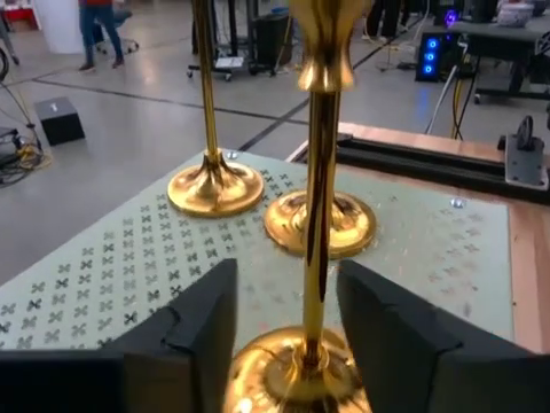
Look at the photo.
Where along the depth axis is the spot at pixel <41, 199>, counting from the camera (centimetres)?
The camera is 213 cm from the spot at pixel <41, 199>.
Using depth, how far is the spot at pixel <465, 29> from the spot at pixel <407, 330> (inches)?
roughly 40 in
